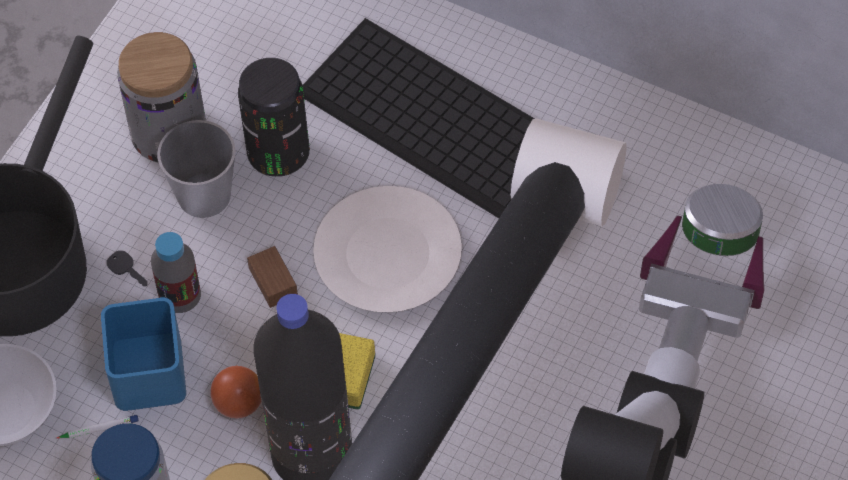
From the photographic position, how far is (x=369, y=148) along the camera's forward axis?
2.896m

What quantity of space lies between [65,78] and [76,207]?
5.97 inches

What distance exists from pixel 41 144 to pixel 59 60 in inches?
42.17

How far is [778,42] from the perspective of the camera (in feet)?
9.022

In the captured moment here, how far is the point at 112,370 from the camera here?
2710 millimetres

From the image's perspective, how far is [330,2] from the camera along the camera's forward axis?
118.41 inches

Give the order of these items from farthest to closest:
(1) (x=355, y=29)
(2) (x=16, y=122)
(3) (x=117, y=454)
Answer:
(2) (x=16, y=122) → (1) (x=355, y=29) → (3) (x=117, y=454)

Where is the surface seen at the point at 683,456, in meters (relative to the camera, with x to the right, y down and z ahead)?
(0.260, 0.217, 2.513)

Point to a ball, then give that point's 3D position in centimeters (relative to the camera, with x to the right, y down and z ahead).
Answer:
(236, 392), at (-20.0, 16.2, 267.1)

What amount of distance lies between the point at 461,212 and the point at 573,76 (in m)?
0.229

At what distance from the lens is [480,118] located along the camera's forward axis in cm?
289.7

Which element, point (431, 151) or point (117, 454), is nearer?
point (117, 454)

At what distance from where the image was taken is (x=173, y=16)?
9.850 ft

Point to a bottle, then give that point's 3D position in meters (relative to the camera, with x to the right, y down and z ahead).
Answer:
(175, 272), at (-0.269, 0.035, 2.719)

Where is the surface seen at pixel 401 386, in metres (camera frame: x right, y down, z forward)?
(-0.020, 0.128, 2.198)

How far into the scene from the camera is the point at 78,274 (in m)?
2.776

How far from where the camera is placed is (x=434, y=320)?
2273mm

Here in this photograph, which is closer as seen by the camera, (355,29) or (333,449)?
(333,449)

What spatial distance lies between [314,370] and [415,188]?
452 mm
